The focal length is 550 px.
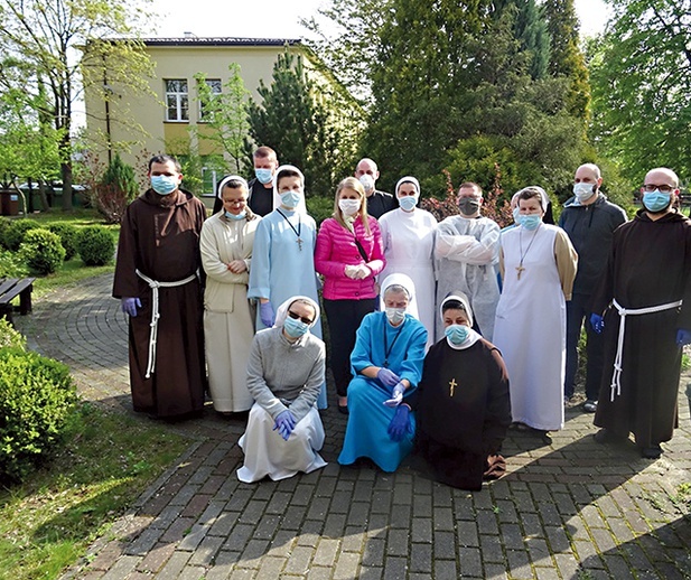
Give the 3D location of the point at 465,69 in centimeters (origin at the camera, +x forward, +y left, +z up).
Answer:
(1093, -237, 436)

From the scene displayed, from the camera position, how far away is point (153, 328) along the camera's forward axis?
5076 millimetres

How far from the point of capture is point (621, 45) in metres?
16.5

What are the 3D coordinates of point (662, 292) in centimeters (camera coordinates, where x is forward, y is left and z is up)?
(443, -254, -2)

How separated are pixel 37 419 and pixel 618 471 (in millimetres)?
4400

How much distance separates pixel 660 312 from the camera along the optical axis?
14.5 ft

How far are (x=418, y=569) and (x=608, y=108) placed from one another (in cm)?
1727

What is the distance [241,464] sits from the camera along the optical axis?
4370mm

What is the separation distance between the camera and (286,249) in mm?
4996

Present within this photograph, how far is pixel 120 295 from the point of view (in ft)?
16.2

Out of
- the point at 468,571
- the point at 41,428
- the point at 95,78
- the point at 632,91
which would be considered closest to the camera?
the point at 468,571

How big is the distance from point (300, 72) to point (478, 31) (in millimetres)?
3576

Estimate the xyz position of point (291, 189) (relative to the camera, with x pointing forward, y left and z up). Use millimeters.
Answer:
(4964, 484, 903)

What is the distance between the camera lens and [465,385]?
13.5 feet

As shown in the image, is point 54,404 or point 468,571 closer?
point 468,571

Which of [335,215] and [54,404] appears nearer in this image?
[54,404]

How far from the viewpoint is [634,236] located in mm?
4549

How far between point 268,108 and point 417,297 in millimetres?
6357

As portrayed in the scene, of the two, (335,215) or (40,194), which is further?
(40,194)

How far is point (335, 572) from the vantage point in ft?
10.2

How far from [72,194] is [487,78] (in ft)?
78.8

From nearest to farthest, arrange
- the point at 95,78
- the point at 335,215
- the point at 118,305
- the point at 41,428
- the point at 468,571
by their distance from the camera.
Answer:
1. the point at 468,571
2. the point at 41,428
3. the point at 335,215
4. the point at 118,305
5. the point at 95,78

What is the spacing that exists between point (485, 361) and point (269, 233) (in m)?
2.18
